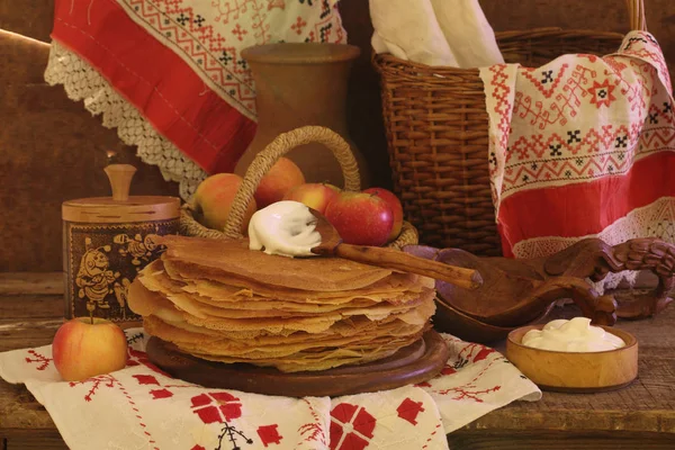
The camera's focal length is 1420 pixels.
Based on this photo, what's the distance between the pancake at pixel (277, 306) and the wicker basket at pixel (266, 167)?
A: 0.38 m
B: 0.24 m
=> B
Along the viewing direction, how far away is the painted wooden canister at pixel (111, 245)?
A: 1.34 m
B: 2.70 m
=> A
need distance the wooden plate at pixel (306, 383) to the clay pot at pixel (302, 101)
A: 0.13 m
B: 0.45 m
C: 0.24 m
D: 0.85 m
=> B
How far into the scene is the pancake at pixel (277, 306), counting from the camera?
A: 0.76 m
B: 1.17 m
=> B
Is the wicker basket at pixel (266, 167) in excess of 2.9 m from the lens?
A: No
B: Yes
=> A
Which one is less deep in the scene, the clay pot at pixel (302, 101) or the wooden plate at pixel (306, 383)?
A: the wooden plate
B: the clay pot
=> A
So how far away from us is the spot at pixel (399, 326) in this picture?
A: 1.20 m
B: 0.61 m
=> A
